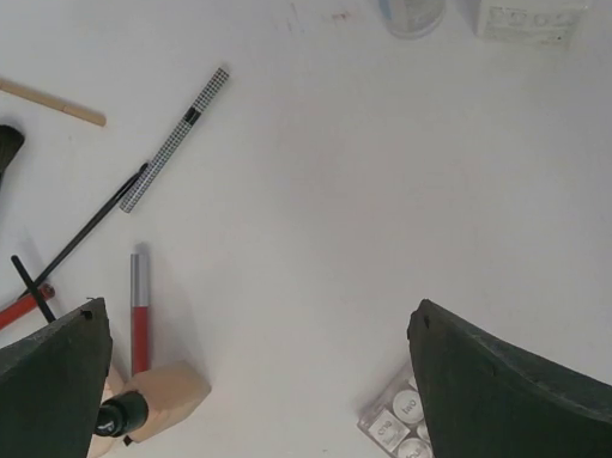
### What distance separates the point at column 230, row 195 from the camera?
0.371 m

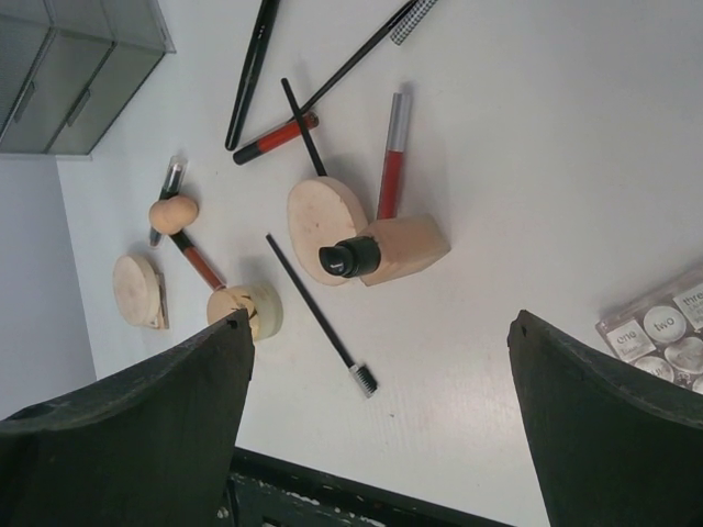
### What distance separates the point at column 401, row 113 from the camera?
0.329 m

